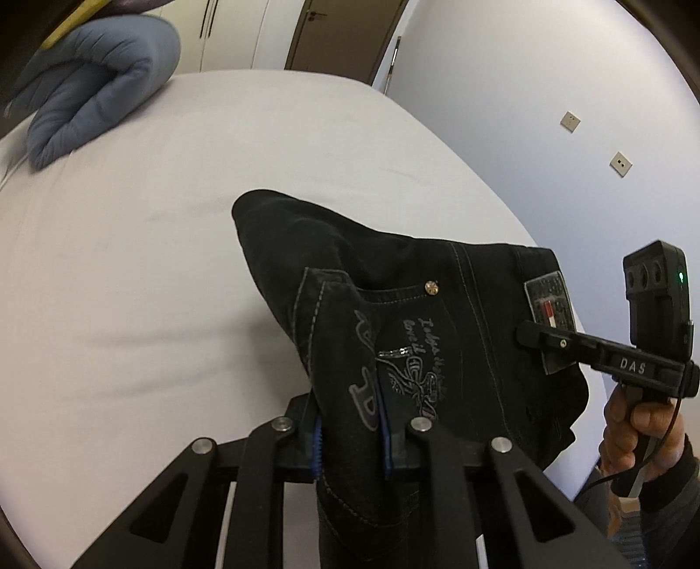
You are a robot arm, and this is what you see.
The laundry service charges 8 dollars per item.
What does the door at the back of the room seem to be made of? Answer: The door seems to be made of wood.
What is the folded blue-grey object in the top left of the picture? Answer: A folded quilt or blanket
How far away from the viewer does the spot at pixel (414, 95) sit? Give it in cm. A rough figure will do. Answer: 176 centimetres.
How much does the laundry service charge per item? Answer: 8 dollars
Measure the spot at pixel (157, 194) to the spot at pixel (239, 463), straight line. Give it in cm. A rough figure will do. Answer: 38 centimetres.
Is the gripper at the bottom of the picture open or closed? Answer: It looks closed, with dark fabric pinched between its jaws.
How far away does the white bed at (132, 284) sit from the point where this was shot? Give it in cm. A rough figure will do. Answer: 21 centimetres.
